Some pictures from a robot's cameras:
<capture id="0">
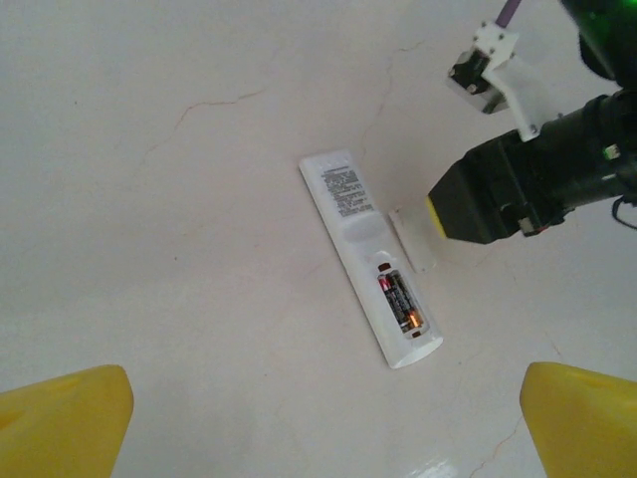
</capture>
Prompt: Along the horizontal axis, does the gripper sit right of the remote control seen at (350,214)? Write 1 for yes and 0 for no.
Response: 0

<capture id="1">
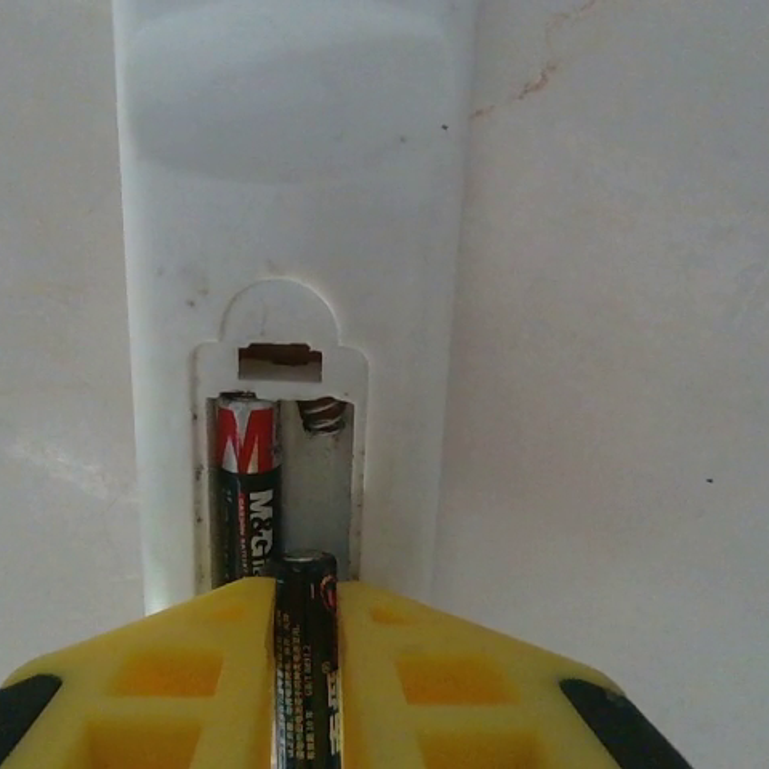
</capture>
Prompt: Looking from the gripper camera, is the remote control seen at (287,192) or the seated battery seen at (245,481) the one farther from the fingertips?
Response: remote control

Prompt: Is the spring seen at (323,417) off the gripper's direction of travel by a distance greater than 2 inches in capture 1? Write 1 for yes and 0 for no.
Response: 0

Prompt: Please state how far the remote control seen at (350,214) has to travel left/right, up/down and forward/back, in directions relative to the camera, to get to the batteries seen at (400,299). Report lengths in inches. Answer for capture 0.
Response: right 1.5, down 2.6, back 0.5

